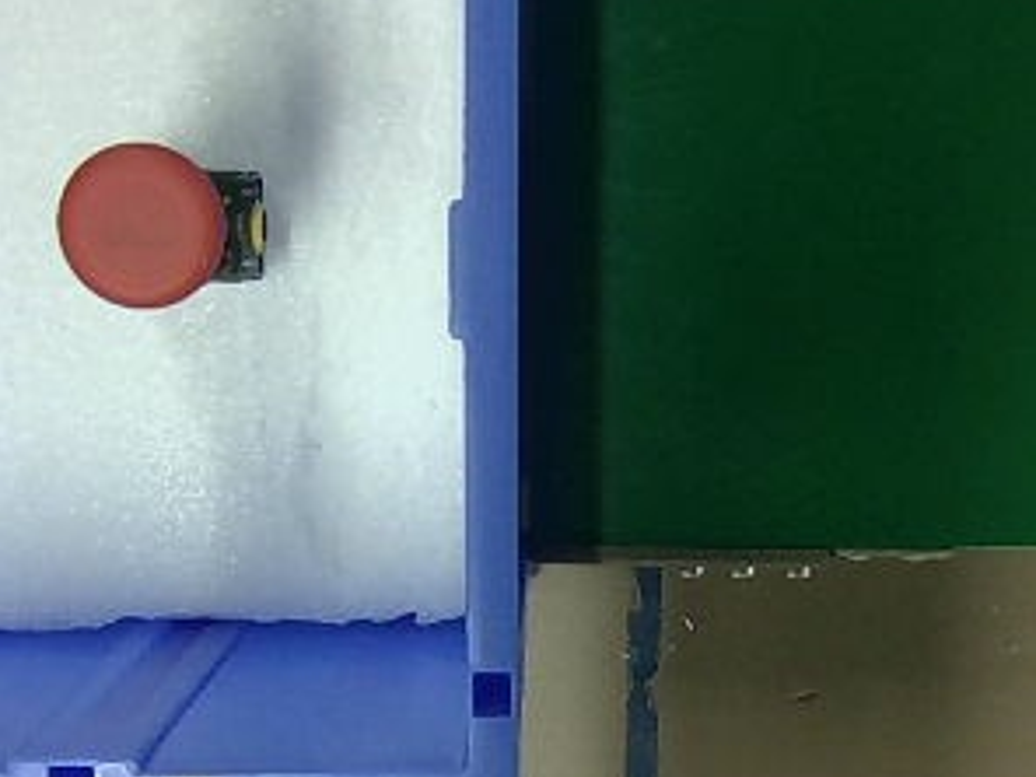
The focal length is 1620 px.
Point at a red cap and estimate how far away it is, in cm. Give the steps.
Position in the image: (138, 218)
Edge pixels: (57, 225), (225, 225)
Size in pixels = 225 - 57 = 168 px
Physical size: about 3.8 cm
Distance = focal length * physical size / size in pixels = 1620 * 3.8 / 168 = 36.6 cm
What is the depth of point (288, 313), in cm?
45.4
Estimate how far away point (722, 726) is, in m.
0.511
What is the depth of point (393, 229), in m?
0.450
